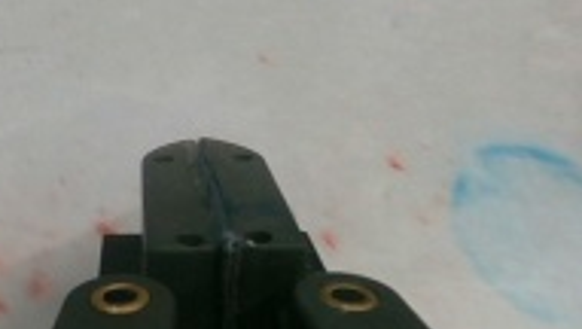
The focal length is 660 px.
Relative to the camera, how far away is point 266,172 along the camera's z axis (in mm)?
109

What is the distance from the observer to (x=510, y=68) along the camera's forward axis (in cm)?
19.8

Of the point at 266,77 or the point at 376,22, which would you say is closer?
the point at 266,77

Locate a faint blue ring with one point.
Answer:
(556, 239)

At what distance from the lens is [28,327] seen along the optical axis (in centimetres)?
11.0

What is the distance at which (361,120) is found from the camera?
16.8cm

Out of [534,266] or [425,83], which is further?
[425,83]

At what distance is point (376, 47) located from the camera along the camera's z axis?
0.188 meters

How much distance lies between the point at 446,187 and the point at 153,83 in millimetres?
72

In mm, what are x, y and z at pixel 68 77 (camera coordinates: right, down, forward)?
(-51, -20, 150)

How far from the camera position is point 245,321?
86 millimetres

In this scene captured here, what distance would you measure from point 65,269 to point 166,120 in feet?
0.148

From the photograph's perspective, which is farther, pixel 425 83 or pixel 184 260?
pixel 425 83

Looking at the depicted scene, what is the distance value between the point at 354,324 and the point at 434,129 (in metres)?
0.105

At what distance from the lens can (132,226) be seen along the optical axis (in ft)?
0.427

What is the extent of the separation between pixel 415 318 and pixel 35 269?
0.241ft

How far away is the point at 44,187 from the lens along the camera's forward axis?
129 millimetres

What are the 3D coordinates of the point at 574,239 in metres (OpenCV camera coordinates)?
(0.063, 0.018, 0.163)
